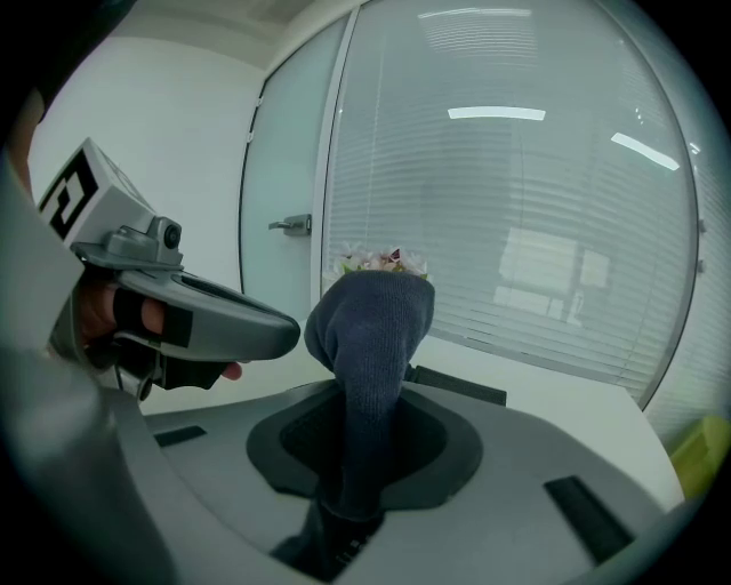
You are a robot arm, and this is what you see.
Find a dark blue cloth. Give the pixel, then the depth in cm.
column 370, row 331, 8 cm
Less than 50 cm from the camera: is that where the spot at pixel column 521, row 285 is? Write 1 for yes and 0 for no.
1
